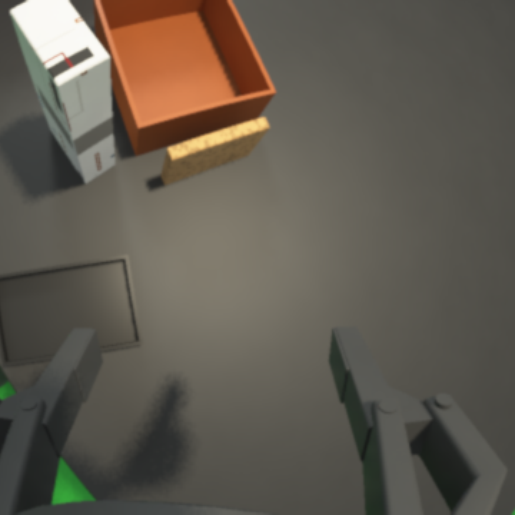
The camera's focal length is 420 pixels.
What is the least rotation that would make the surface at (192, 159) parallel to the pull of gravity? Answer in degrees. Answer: About 1°
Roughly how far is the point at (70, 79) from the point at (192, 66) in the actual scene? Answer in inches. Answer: About 7 inches
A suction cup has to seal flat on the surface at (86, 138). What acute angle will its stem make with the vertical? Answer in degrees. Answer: About 90°
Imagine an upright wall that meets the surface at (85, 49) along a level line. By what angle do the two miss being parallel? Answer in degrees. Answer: About 90°
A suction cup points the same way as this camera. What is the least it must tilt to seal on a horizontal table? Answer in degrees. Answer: About 19°
